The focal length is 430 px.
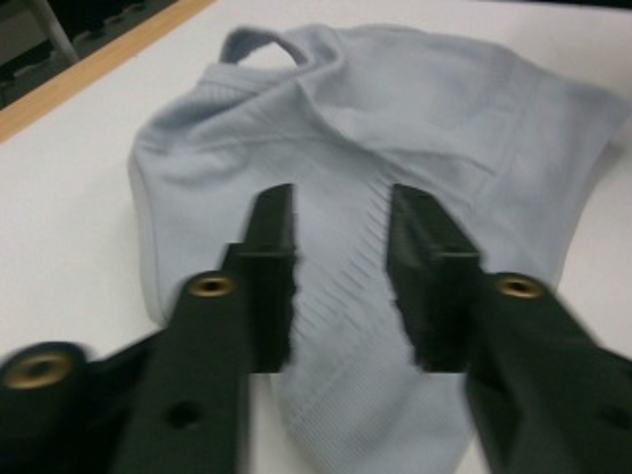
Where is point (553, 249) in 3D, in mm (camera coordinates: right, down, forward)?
(123, 7, 221)

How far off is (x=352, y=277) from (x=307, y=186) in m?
0.059

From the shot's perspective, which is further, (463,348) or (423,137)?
(423,137)

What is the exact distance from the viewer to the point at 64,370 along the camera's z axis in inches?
2.39

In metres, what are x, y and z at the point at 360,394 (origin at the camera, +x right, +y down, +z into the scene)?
(0.018, 0.065, 0.178)

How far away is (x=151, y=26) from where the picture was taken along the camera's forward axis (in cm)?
53.0

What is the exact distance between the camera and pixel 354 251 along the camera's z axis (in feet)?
0.732

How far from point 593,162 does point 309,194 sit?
6.76 inches

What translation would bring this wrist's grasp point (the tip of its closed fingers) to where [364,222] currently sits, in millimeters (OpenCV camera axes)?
(17, -10, 120)

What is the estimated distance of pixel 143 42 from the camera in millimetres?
498

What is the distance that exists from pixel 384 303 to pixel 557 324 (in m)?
0.140

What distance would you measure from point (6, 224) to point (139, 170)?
5.02 inches

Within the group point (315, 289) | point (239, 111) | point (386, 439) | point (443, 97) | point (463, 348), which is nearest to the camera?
point (463, 348)

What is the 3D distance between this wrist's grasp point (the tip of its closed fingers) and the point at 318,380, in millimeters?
90

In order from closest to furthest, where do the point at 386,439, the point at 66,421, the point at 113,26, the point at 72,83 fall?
1. the point at 66,421
2. the point at 386,439
3. the point at 72,83
4. the point at 113,26

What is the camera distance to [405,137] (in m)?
0.244

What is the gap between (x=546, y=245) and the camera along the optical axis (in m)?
0.222

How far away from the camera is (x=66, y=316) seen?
232 millimetres

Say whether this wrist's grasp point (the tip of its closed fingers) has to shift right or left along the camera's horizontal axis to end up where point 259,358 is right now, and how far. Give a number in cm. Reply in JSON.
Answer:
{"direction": "left", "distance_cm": 2.0}

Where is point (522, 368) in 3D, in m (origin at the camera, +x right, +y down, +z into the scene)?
(0.029, 0.018, 0.060)

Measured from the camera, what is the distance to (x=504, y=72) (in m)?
0.282

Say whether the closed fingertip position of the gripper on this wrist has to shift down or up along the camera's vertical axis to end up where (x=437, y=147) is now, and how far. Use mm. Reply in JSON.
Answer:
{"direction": "up", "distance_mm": 53}

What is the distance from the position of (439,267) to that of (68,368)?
0.206 feet

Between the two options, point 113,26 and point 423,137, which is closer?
point 423,137

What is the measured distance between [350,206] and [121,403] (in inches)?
7.19

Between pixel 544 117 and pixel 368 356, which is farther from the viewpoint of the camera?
pixel 544 117

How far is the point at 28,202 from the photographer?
300 millimetres
